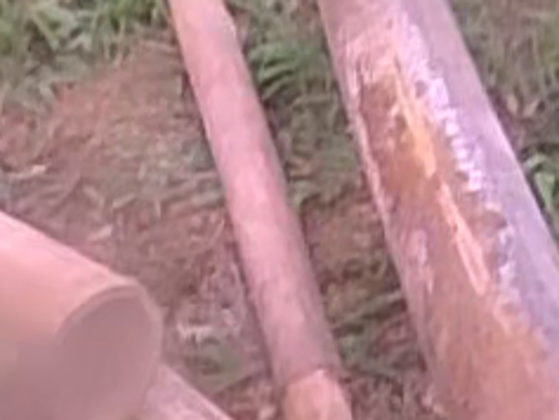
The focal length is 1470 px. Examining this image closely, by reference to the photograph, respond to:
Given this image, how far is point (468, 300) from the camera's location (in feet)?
2.227

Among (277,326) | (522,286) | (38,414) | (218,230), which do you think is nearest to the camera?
(38,414)

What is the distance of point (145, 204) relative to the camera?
98.3 cm

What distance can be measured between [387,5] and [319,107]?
147mm

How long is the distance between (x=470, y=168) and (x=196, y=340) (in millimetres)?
217

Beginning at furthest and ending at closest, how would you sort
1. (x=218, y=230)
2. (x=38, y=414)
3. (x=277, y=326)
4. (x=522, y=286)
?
(x=218, y=230) → (x=277, y=326) → (x=522, y=286) → (x=38, y=414)

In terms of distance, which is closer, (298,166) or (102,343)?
(102,343)

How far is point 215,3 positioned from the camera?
3.938 ft

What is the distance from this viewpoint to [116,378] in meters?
0.645

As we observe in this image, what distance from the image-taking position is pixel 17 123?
3.556 ft

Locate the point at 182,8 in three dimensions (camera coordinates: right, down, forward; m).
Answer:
(-0.079, -0.165, 1.216)

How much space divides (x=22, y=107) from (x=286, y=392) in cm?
36.9

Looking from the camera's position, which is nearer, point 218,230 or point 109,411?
point 109,411

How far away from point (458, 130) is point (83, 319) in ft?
0.793

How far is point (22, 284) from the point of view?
67.1 centimetres

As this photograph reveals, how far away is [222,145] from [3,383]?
16.31 inches

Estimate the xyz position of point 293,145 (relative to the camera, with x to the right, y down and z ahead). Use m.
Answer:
(0.010, -0.046, 1.048)

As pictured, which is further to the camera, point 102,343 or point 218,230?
point 218,230

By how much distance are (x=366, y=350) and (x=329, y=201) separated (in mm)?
131

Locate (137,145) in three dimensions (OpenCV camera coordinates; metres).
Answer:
(-0.100, -0.046, 1.040)

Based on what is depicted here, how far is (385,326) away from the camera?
0.863 m

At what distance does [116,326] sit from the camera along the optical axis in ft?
2.163

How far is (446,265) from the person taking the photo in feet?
2.317
